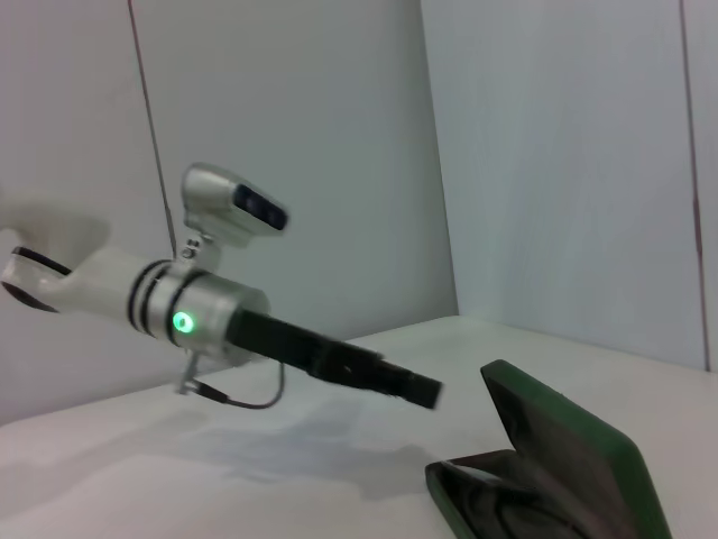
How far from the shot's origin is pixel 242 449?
60.1cm

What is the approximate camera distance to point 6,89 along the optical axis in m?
0.69

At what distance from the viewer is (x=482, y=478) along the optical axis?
0.45 meters

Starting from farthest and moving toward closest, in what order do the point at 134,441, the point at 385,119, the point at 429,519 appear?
the point at 385,119
the point at 134,441
the point at 429,519

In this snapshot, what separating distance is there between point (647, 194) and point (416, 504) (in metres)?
0.35

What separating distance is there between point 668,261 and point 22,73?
65.3cm

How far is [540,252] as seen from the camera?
782mm

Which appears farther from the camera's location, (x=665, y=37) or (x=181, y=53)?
(x=181, y=53)

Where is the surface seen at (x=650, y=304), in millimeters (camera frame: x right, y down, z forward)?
(269, 32, 649)

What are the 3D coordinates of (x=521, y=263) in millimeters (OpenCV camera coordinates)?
(186, -10, 817)

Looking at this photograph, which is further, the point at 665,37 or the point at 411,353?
the point at 411,353

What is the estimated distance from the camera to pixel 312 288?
0.89 meters

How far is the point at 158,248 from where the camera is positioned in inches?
30.94

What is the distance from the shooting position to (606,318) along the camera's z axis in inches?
27.80

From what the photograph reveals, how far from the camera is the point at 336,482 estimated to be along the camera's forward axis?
524 mm

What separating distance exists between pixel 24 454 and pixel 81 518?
0.18 metres

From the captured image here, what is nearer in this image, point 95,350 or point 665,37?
point 665,37

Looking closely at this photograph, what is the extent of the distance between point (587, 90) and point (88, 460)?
581mm

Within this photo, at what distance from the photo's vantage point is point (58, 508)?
53.7 centimetres

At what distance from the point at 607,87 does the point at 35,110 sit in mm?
569

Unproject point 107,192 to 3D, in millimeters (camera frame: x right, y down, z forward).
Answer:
(-285, -87, 753)

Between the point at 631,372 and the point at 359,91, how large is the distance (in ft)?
1.56

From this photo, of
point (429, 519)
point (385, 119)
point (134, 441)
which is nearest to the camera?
point (429, 519)
